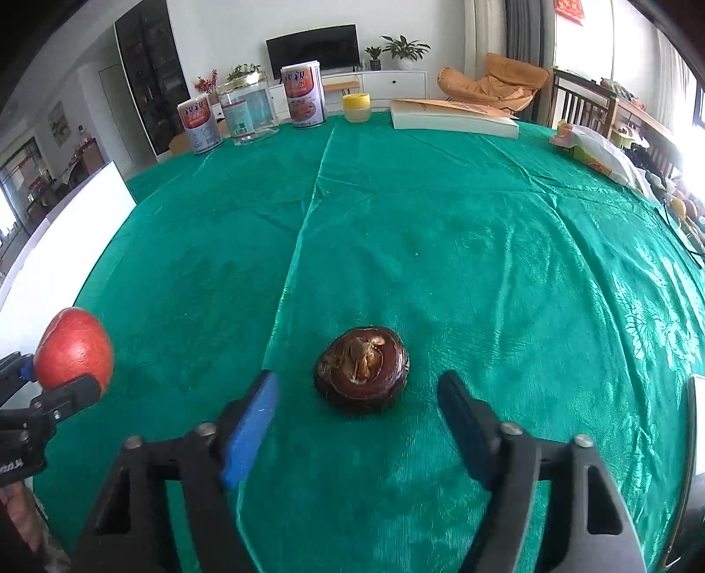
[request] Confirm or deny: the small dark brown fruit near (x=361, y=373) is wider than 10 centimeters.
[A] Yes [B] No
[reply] B
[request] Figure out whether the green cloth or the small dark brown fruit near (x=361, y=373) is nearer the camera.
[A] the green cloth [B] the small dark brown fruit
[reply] B
